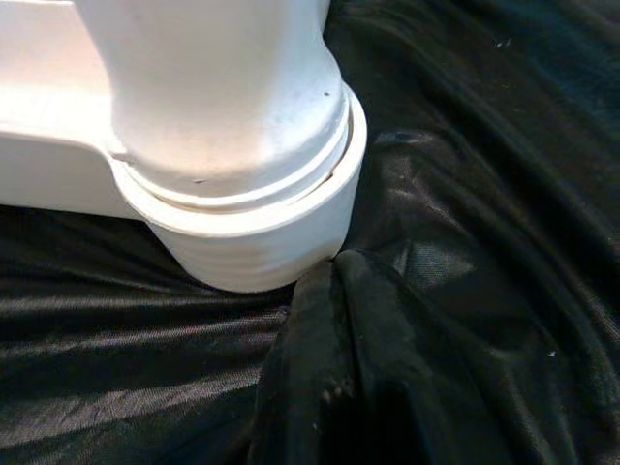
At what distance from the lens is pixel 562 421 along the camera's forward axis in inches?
3.36

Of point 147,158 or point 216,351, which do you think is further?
point 216,351

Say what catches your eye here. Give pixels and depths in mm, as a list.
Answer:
- corner socket [261, 233]: 70 mm

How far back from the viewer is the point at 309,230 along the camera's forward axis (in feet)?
0.25

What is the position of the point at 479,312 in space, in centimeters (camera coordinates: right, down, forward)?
(4.2, 2.2, 9.9)

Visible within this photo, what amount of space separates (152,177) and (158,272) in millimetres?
47

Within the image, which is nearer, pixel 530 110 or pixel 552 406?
pixel 552 406

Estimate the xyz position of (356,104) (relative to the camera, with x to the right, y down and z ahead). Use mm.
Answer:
(9, -26, 83)

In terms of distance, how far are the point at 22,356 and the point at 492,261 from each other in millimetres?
125

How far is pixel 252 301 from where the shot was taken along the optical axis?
104 mm

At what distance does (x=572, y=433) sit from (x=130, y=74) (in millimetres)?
111

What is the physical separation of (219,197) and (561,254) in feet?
0.31

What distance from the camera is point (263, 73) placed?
0.06 metres

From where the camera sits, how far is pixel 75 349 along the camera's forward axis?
0.10 metres

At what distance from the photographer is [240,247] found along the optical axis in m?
0.07

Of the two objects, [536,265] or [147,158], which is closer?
[147,158]

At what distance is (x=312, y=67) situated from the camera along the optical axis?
6.5 cm

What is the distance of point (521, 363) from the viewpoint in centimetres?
8.8
